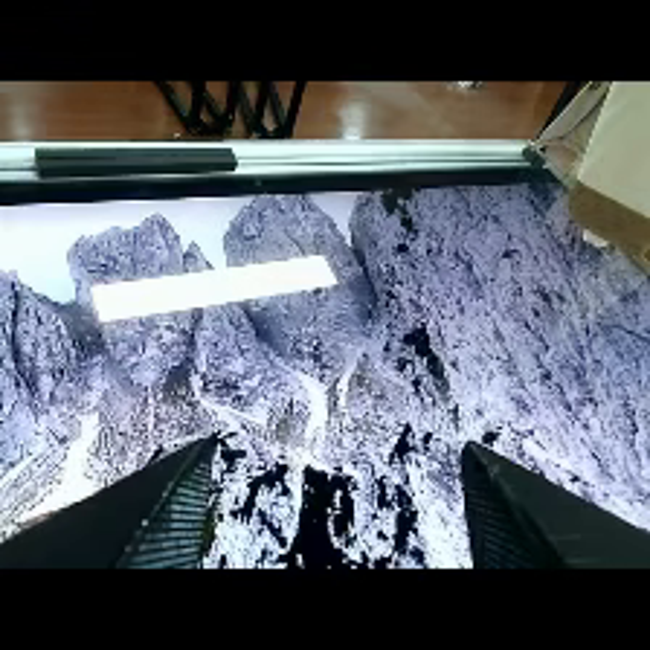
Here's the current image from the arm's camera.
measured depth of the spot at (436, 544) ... 4.1 inches
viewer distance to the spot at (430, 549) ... 4.1 inches
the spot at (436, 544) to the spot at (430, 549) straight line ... 0.1 inches
